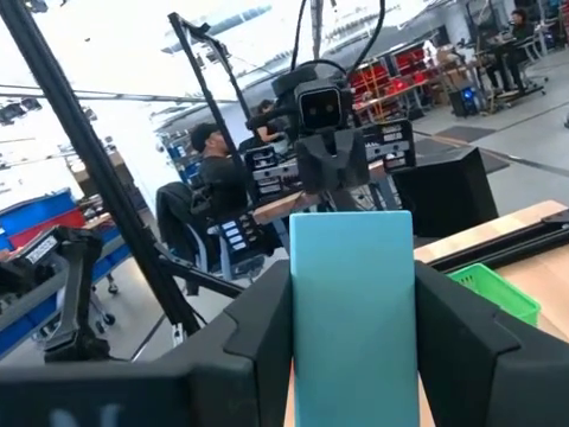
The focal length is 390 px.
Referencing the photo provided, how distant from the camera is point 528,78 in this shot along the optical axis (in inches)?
207.80

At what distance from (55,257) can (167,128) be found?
4.497 metres

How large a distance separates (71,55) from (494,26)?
213.36 inches

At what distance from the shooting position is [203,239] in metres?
2.253

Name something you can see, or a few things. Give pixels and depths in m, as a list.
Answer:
- pale mint block (351, 295): 0.088 m

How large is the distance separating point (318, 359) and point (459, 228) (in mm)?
2562

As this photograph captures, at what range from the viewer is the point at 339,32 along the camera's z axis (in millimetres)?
5001

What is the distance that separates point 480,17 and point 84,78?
17.013 feet

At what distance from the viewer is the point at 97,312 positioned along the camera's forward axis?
3843mm

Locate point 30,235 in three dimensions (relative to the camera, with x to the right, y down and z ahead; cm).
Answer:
(-221.6, 19.2, 352.2)

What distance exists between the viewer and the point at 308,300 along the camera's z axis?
0.293 ft

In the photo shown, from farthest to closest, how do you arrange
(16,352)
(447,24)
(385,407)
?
(447,24), (16,352), (385,407)

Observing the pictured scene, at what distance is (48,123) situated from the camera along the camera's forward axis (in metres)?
4.565

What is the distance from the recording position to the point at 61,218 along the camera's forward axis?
3729 millimetres

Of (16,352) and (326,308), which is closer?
(326,308)

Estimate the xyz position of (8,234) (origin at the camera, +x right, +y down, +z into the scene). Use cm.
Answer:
(-235.6, 17.9, 346.8)

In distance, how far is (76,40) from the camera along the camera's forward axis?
4.286 metres

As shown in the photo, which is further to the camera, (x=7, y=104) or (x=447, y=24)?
(x=447, y=24)
